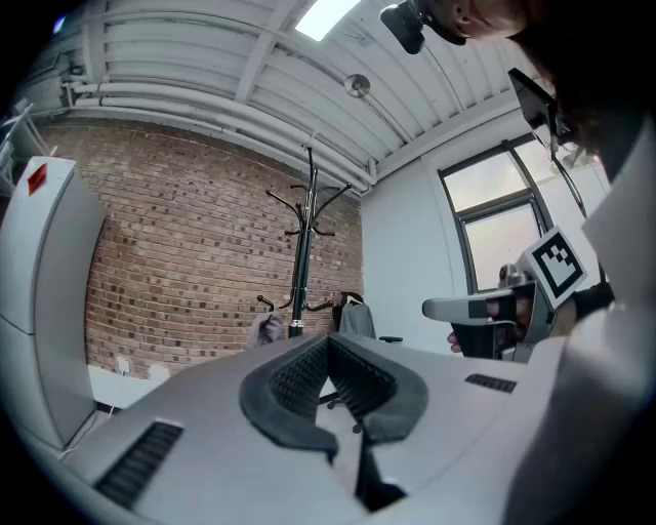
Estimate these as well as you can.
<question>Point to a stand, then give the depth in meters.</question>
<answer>(298, 267), 0.57m</answer>
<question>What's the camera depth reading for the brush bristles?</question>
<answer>Brush bristles not visible</answer>
